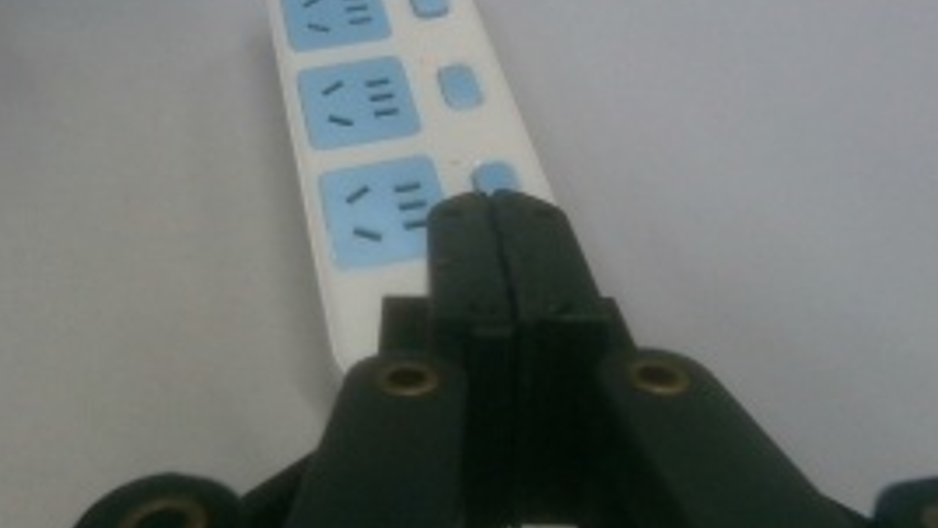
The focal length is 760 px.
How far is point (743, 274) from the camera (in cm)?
24.3
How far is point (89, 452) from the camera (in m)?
0.20
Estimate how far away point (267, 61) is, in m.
0.29
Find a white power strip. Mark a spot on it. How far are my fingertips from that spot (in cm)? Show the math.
Where the fingertips would meet: at (482, 247), depth ≈ 11.2 cm
White power strip: at (400, 106), depth ≈ 23.6 cm
Forward = object depth - fingertip depth = 23.6 - 11.2 = 12.4 cm
Right of the fingertips ≈ -1.5 cm
Down from the fingertips ≈ -3.6 cm
Distance = sqrt(forward^2 + right^2 + down^2) = sqrt(12.4^2 + (-1.5)^2 + (-3.6)^2) = 13.0 cm
